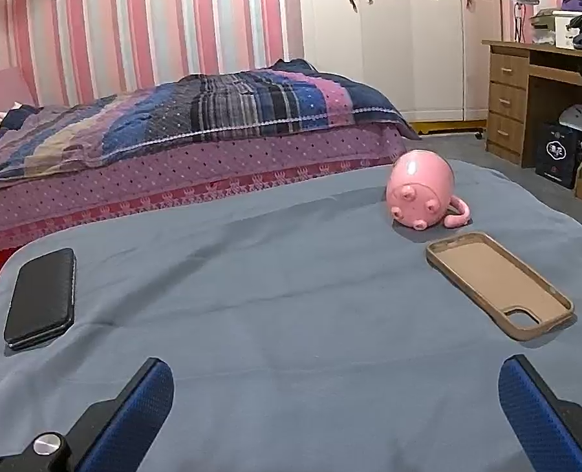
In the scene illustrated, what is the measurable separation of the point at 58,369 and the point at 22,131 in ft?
7.52

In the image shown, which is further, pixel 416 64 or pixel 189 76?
pixel 189 76

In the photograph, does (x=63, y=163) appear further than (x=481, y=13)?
No

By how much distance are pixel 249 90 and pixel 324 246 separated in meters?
1.08

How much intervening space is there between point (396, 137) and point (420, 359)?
3.706ft

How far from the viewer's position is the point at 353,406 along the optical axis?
0.23m

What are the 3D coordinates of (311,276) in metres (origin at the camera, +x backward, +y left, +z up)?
(-0.368, -0.019, -0.037)

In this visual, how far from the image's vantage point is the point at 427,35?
8.064ft

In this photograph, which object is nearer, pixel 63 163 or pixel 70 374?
pixel 70 374

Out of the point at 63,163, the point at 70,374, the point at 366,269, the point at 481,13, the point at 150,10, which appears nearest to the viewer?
the point at 70,374

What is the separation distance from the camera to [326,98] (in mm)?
1267

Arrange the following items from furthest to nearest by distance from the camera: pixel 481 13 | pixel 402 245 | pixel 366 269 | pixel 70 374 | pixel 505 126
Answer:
pixel 481 13, pixel 505 126, pixel 402 245, pixel 366 269, pixel 70 374

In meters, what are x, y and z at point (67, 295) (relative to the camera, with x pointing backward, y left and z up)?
(-0.356, 0.227, -0.057)

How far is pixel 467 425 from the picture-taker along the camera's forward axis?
20.3cm

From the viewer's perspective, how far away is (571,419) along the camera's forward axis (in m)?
0.07

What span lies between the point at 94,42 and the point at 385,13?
2210 mm

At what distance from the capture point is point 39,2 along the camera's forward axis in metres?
2.36

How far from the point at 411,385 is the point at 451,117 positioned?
2.93 metres

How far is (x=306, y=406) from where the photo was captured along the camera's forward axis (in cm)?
23.8

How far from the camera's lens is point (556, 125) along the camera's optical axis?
1.72 metres

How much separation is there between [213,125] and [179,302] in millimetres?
970

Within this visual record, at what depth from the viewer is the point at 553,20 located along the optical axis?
1.75 meters

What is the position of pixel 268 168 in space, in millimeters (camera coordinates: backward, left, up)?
(-1285, 76, 218)
